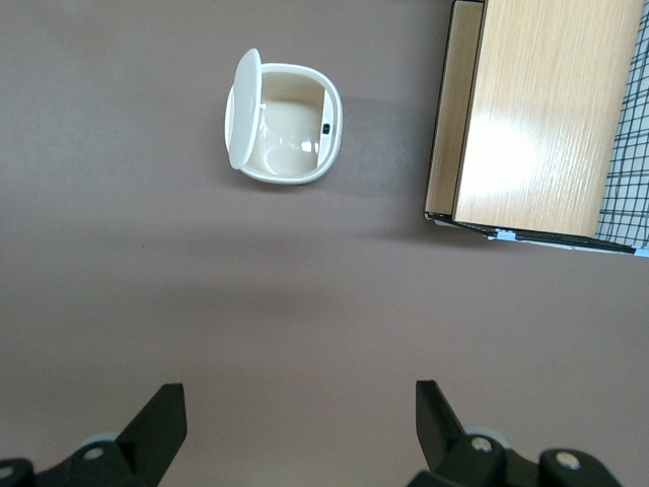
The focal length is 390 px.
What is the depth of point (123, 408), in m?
0.638
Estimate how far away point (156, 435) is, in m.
0.115
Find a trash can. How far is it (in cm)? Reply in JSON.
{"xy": [284, 130], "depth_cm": 56.6}
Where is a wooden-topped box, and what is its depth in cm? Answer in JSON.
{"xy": [536, 112], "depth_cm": 40.4}
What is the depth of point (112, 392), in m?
0.635
